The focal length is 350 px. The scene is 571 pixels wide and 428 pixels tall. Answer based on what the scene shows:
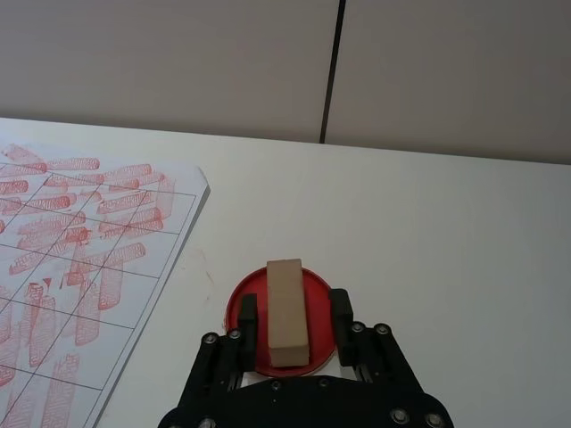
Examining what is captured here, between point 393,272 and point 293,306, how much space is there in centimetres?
9.7

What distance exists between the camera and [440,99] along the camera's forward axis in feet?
0.909

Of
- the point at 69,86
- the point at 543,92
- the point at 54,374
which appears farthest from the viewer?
the point at 69,86

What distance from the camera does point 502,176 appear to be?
30.2 cm

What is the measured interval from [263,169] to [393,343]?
0.597ft

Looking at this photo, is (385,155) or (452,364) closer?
(452,364)

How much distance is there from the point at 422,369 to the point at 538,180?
21.2 centimetres

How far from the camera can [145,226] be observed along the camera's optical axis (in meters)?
0.246

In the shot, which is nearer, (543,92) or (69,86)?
(543,92)

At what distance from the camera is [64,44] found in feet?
0.877

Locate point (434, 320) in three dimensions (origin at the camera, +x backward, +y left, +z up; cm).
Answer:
(-21.3, -9.3, -6.5)

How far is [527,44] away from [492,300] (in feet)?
0.575

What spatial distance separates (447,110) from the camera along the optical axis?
11.17 inches

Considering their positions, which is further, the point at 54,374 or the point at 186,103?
the point at 186,103

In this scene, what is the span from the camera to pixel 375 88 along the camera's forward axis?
0.275 meters

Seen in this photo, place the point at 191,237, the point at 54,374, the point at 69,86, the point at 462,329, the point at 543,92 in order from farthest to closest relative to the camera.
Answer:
the point at 69,86 → the point at 543,92 → the point at 191,237 → the point at 462,329 → the point at 54,374

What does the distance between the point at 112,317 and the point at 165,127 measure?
18.4cm

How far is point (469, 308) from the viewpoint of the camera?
21.9 centimetres

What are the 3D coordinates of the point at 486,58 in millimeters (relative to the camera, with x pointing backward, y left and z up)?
(-248, -145, 111)

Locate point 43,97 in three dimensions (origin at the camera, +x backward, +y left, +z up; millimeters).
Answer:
(-307, 211, 103)

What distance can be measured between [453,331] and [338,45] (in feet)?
0.675

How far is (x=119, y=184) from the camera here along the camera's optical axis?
0.270 m

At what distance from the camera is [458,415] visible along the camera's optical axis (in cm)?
17.9
